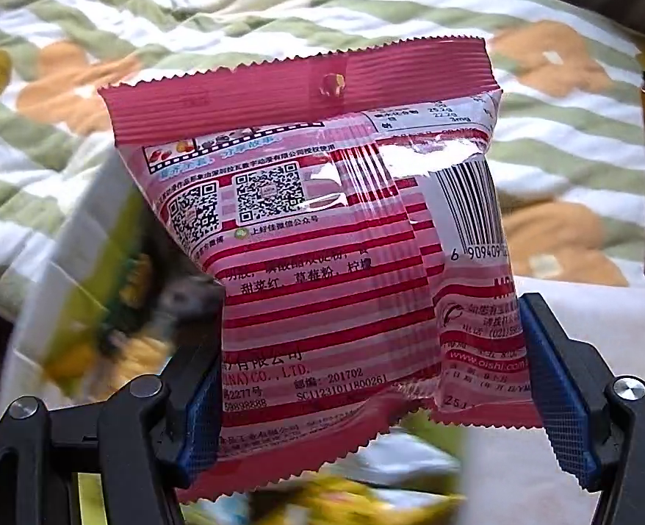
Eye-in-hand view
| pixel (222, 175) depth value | 4 inches. |
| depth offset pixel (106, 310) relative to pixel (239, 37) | -20 inches. |
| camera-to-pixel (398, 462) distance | 9 inches. |
